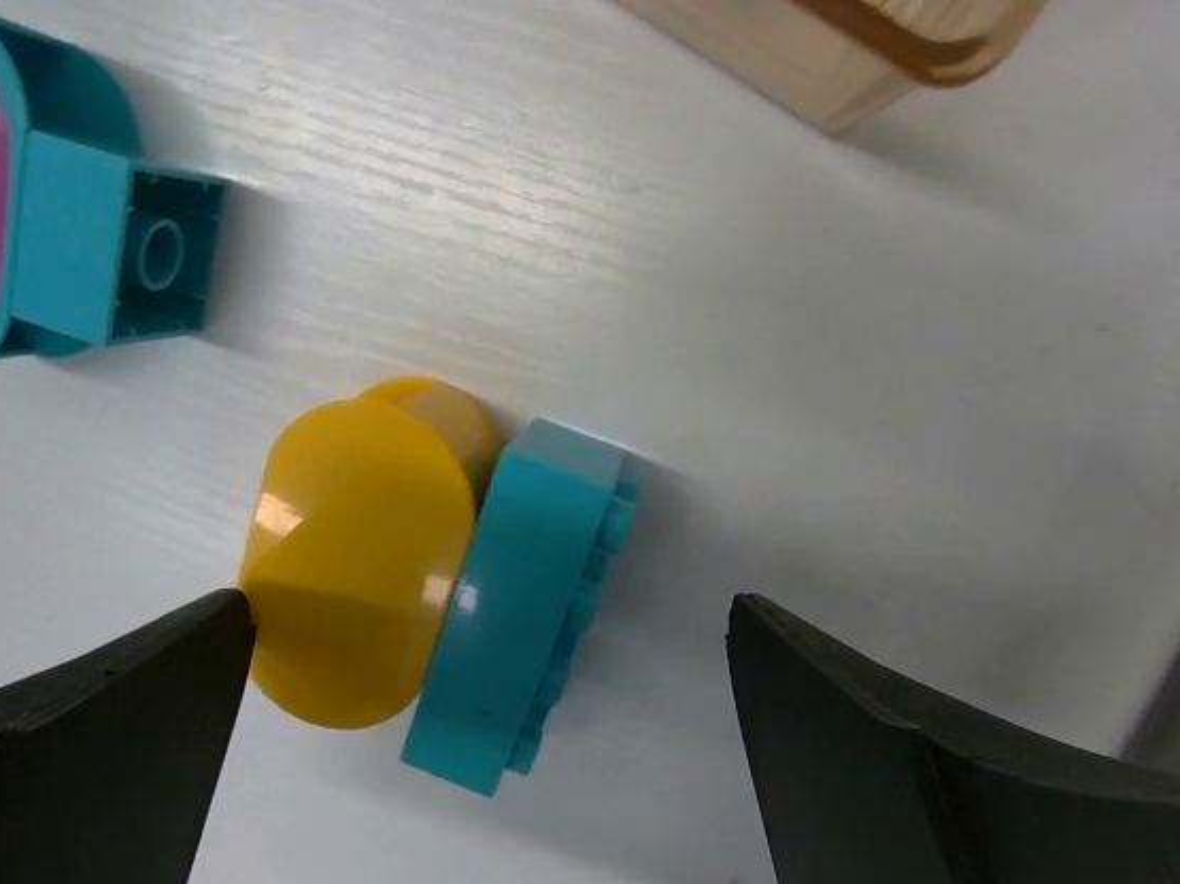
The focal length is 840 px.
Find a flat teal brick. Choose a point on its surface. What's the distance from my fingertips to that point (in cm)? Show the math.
Where the fingertips would meet: pixel (485, 611), depth ≈ 14.9 cm
Flat teal brick: pixel (519, 606), depth ≈ 14.0 cm
Forward = object depth - fingertip depth = 14.0 - 14.9 = -0.9 cm
Right of the fingertips ≈ 0.6 cm
Down from the fingertips ≈ -0.2 cm
Total distance = √(forward² + right² + down²) = √((-0.9)² + 0.6² + (-0.2)²) = 1.1 cm
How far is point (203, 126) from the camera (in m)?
0.16
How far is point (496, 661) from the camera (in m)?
0.14
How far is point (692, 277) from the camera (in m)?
0.15
